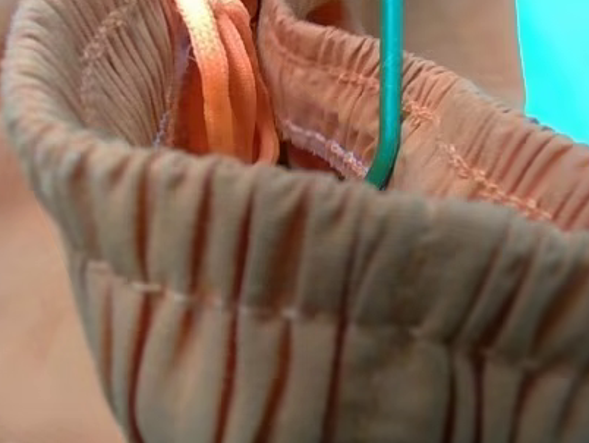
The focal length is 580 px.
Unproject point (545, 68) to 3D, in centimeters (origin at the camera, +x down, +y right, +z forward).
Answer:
(-5.7, 9.3, 21.7)

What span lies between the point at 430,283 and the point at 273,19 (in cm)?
7.5

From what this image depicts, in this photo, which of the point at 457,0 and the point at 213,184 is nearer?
the point at 213,184

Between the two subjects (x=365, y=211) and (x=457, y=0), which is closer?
(x=365, y=211)

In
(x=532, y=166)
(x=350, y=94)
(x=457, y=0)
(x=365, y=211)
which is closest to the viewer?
(x=365, y=211)

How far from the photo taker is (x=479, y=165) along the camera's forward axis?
3.70 inches

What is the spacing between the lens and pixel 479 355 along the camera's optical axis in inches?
2.48

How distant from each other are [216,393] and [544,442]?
3.7cm

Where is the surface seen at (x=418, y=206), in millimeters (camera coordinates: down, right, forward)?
(-2, 12, 57)

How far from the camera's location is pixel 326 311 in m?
0.062

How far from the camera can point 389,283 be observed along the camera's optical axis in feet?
0.196

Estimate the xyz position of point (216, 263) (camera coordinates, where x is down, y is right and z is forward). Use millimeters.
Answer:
(4, -8, 63)

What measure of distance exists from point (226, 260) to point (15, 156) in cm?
12.8

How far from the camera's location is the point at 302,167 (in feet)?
0.410

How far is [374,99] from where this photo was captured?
11.0cm

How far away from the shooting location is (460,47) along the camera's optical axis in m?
0.199

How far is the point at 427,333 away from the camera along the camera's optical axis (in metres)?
0.062

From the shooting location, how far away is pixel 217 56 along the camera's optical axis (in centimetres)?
10.9

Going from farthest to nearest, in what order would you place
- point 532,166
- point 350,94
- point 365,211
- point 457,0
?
1. point 457,0
2. point 350,94
3. point 532,166
4. point 365,211

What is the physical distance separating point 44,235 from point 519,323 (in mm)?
139

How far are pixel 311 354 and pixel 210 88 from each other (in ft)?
0.213

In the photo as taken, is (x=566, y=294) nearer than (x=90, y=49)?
Yes

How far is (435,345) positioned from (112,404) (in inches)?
1.60
